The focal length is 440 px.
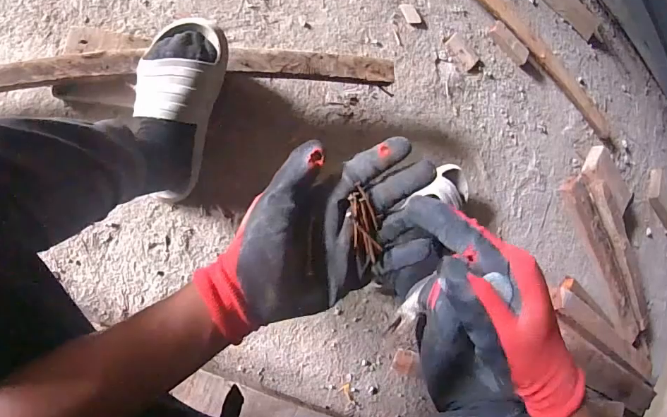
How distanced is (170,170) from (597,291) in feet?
3.624

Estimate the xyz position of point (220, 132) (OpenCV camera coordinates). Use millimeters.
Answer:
(-180, -125, 684)

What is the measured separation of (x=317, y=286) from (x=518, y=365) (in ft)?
0.528

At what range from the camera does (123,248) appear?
24.68 inches

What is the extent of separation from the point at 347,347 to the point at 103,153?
53.9cm

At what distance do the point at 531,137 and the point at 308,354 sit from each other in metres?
0.710

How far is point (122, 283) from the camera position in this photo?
0.623 metres

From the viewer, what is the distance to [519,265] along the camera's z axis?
0.867ft

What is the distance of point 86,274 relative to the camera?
0.600 metres

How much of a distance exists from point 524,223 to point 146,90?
0.818 metres

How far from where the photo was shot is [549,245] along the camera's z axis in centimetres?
96.9

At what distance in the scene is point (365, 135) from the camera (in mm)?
793

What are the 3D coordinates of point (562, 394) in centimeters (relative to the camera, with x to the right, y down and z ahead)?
(17.1, 12.3, 25.8)

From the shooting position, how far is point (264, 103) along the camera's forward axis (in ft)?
2.343

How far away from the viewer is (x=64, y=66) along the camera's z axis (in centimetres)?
52.9

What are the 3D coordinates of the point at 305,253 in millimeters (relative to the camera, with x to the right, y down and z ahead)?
(-21, 33, 320)

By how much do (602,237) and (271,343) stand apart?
84.8 centimetres

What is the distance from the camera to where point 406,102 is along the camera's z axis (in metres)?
0.819
